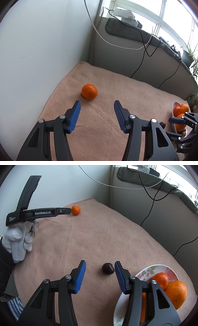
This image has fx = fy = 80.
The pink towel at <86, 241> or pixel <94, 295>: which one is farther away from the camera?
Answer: The pink towel at <86, 241>.
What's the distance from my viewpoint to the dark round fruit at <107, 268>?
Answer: ~13.6 cm.
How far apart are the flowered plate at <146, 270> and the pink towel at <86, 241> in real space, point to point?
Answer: ~15.1 cm.
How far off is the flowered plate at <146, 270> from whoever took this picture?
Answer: ~11.7 cm.
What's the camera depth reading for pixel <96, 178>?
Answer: ~27.6 cm.
